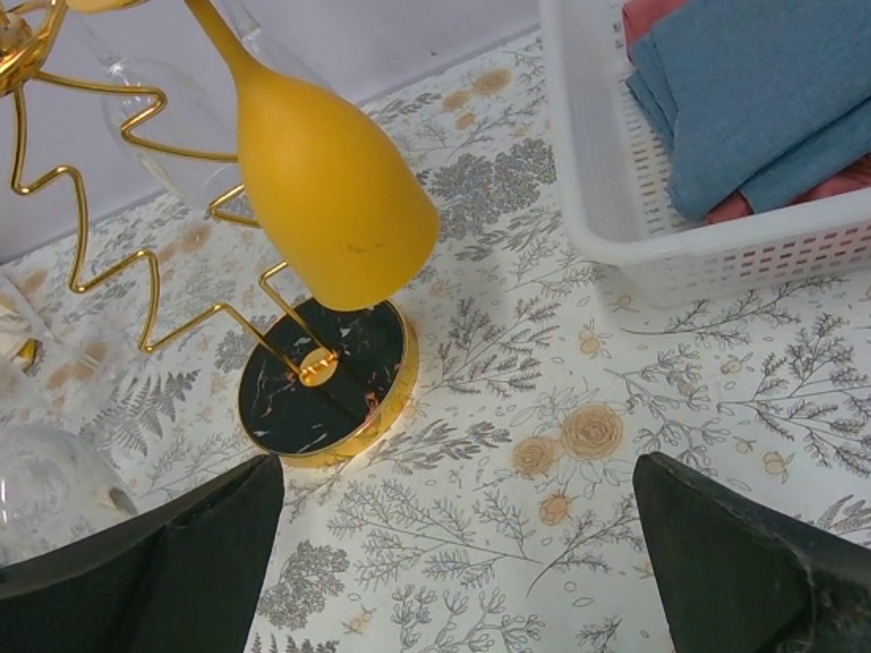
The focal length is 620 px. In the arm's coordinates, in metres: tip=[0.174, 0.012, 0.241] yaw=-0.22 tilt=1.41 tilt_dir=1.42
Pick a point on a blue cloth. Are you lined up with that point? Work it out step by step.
Blue cloth: pixel (775, 94)
Spot straight below the gripper: (620, 623)
Error right in the image ≈ 0.136 m
Error up in the image ≈ 0.265 m
Image right, in the arm's axes = (cos(yaw), sin(yaw)) = (cos(-0.22), sin(-0.22)) = (0.976, -0.218)
Image up, in the arm's axes = (-sin(yaw), cos(yaw)) = (0.218, 0.976)
Move = error right × image right + error up × image up = 0.136 × (0.976, -0.218) + 0.265 × (0.218, 0.976) = (0.191, 0.229) m
Target = tip + move = (0.174, 0.012) + (0.191, 0.229) = (0.365, 0.241) m
Length of the move = √(0.191² + 0.229²) = 0.298 m
Lined up (within 0.02 m)? 0.298 ≥ 0.02, so no
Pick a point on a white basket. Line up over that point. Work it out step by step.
White basket: pixel (612, 165)
Spot straight below the gripper: (620, 623)
Error right in the image ≈ 0.038 m
Error up in the image ≈ 0.317 m
Image right, in the arm's axes = (cos(yaw), sin(yaw)) = (cos(-0.22), sin(-0.22)) = (0.976, -0.218)
Image up, in the arm's axes = (-sin(yaw), cos(yaw)) = (0.218, 0.976)
Move = error right × image right + error up × image up = 0.038 × (0.976, -0.218) + 0.317 × (0.218, 0.976) = (0.106, 0.301) m
Target = tip + move = (0.174, 0.012) + (0.106, 0.301) = (0.280, 0.313) m
Length of the move = √(0.106² + 0.301²) = 0.319 m
Lined up before the move (within 0.02 m)? 0.319 ≥ 0.02, so no
